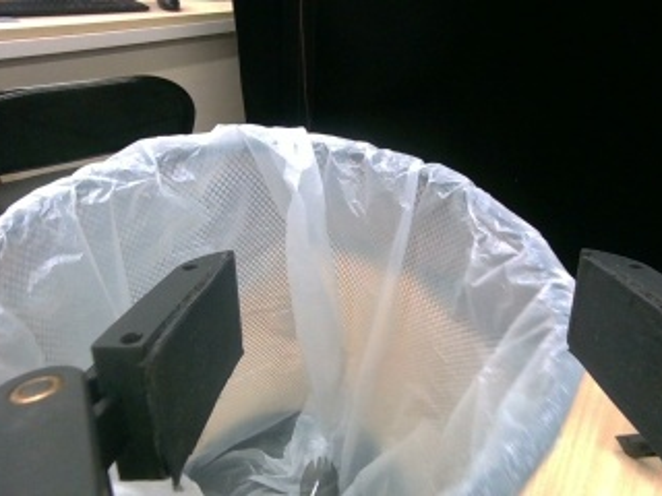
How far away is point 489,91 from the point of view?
990 millimetres

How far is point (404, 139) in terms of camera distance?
1.18 meters

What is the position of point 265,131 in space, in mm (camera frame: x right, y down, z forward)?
(-40, -72, 281)

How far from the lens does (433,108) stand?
109.0 cm

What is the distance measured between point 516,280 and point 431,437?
149 millimetres

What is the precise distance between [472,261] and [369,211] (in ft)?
0.25

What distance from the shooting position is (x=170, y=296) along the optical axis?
3.18 inches

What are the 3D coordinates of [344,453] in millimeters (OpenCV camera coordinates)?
(11, 165, 358)

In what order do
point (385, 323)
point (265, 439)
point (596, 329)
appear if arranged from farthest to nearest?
point (265, 439) > point (385, 323) > point (596, 329)

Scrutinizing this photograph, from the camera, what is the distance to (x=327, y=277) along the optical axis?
0.31 m

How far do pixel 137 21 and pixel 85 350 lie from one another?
1.61 m

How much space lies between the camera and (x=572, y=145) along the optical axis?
912 mm

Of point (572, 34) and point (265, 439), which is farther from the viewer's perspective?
point (572, 34)

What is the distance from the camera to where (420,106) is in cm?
111.3

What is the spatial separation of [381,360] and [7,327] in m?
0.22

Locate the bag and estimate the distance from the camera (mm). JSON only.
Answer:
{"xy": [338, 300], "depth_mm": 318}

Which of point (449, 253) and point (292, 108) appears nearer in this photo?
point (449, 253)

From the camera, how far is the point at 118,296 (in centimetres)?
24.8
